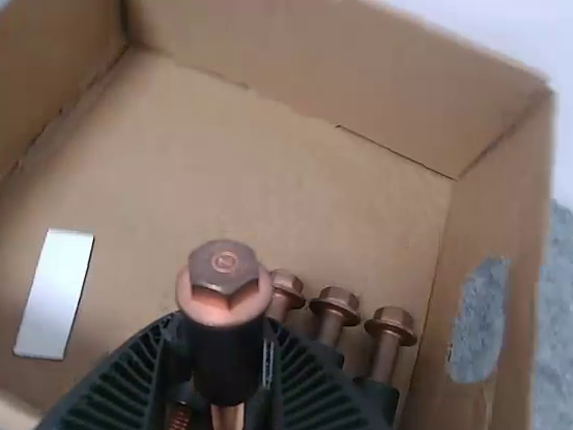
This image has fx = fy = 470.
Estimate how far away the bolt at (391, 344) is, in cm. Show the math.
Real span ≈ 2.4 cm
Opposite edges: (388, 307), (394, 368)
Apparent span = sqrt((394 - 388)^2 + (368 - 307)^2) = 61 px
Depth = focal length * real span / apparent span = 470 * 2.4 / 61 = 18.5 cm
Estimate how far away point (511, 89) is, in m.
0.194
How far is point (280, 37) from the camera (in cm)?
21.3
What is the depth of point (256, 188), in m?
0.224
